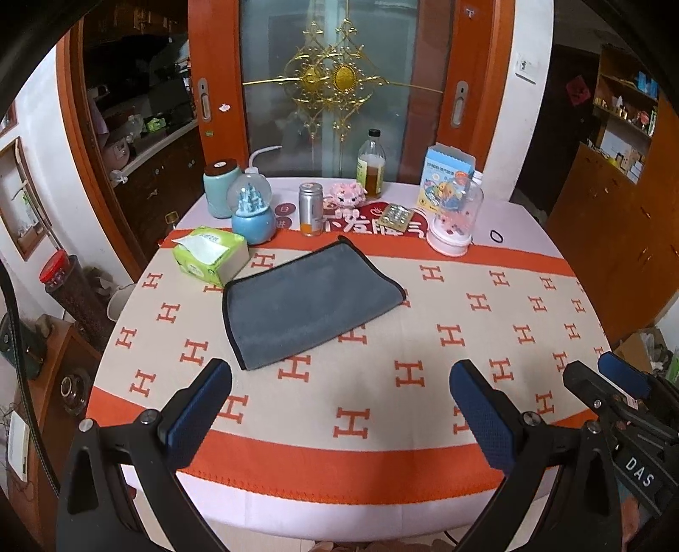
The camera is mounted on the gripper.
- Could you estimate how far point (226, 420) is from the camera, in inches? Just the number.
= 12.3
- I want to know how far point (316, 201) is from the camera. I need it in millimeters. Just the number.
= 522
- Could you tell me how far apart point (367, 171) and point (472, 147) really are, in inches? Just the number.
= 15.3
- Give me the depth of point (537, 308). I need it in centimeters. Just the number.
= 46.2
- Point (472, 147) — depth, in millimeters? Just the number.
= 671
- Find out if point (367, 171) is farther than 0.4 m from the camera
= yes
